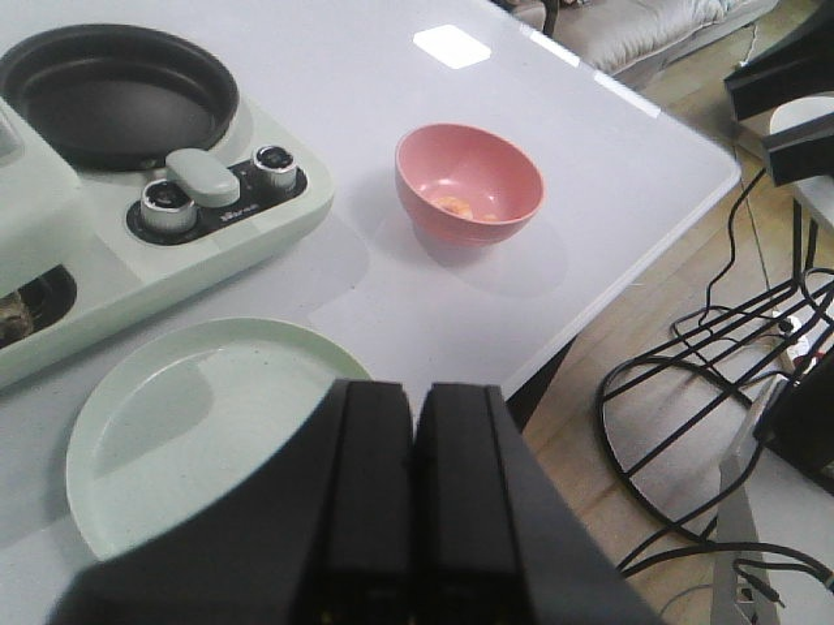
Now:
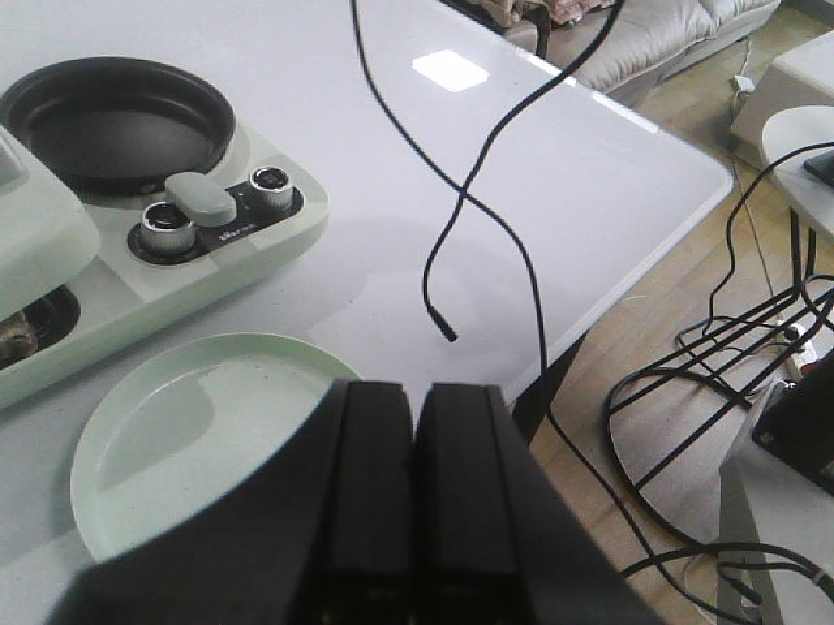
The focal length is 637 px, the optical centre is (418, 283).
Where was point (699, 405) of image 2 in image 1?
[692, 395]
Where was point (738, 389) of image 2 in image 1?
[732, 380]
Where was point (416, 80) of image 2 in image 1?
[417, 55]
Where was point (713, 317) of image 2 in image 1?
[709, 306]
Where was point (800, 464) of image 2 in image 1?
[802, 463]
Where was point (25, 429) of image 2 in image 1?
[19, 410]
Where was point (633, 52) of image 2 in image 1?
[640, 34]
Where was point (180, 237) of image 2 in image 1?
[181, 217]
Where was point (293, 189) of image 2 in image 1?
[297, 169]
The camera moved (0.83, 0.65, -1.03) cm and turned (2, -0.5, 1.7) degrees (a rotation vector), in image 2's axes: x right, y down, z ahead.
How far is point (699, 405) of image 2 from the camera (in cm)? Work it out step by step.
Match in image 1: (692, 395)
Lens distortion: small
Without the rotation = (692, 395) rotated by (-2, 0.5, -1.7) degrees = (704, 410)
Parallax in x = 704 - 699 = 5 px, too small to triangulate
Estimated depth ~ 160.0 cm
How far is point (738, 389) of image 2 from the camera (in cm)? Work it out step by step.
Match in image 1: (732, 380)
Lens distortion: small
Without the rotation = (732, 380) rotated by (-2, 0.5, -1.7) degrees = (744, 394)
Parallax in x = 744 - 738 = 6 px, too small to triangulate
Estimated depth ~ 164.9 cm
